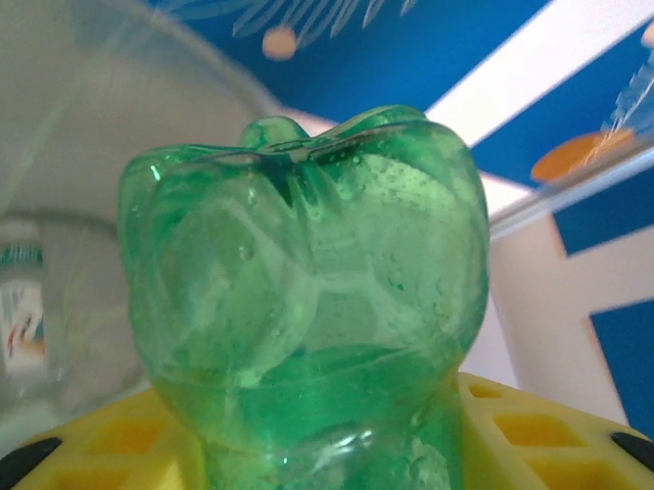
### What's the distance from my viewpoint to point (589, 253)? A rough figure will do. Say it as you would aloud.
Seventy-four centimetres.

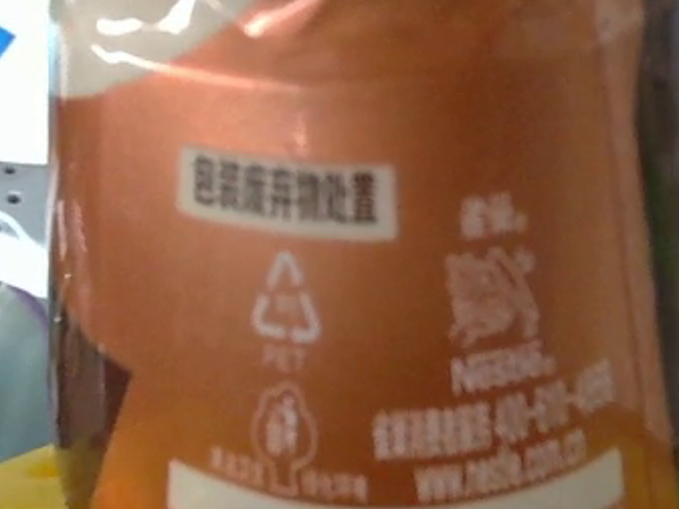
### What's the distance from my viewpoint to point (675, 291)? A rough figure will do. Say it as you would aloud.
Six centimetres.

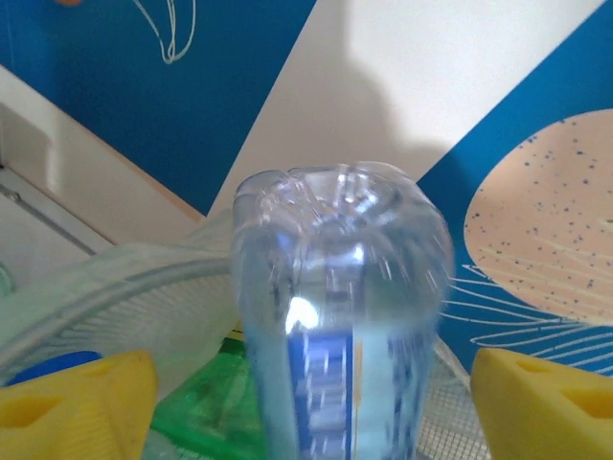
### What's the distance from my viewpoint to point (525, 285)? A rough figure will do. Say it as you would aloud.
Twenty-eight centimetres.

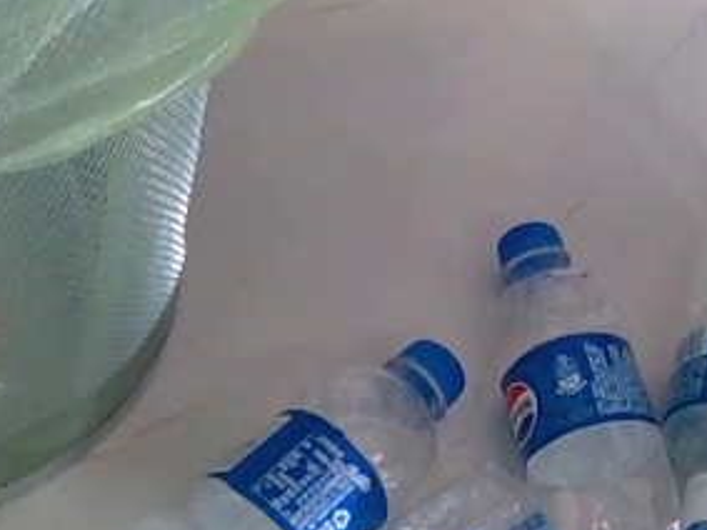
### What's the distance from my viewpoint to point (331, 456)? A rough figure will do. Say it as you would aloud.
Thirty-four centimetres.

